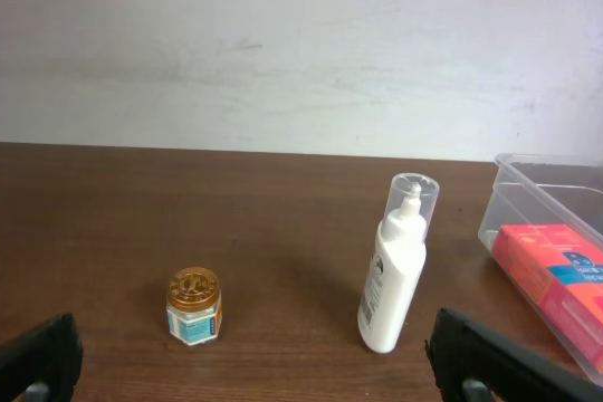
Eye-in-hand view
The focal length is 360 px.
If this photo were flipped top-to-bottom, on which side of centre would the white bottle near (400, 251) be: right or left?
right
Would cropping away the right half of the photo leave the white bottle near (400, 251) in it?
no
